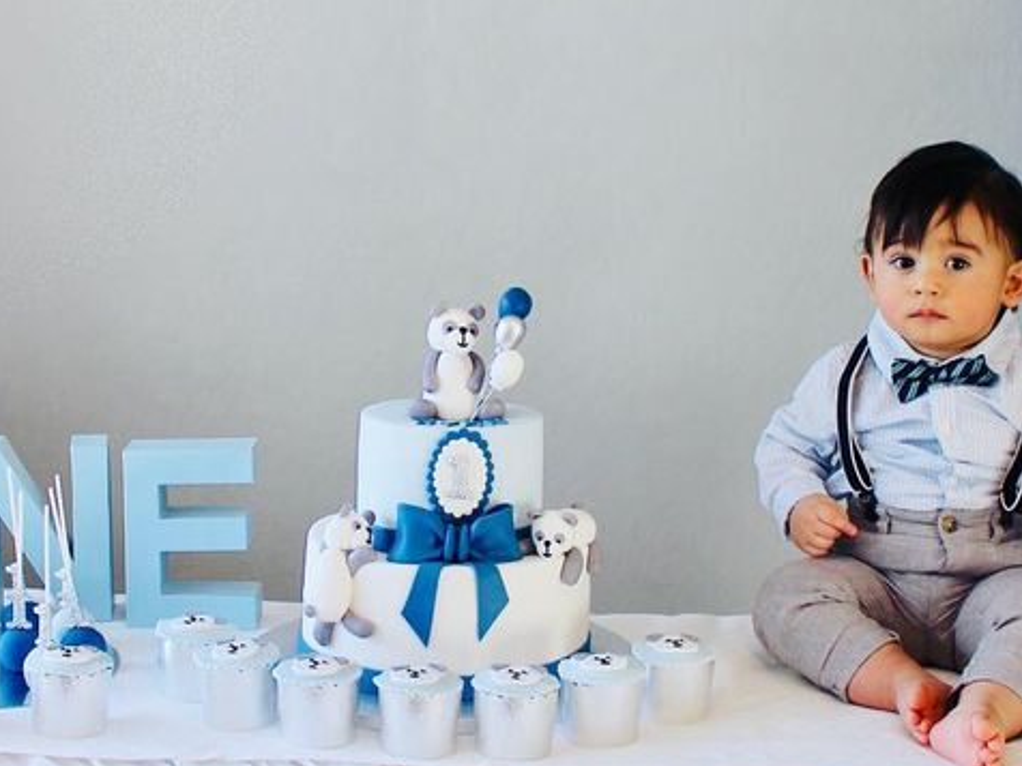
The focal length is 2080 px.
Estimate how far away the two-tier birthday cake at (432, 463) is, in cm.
184.2
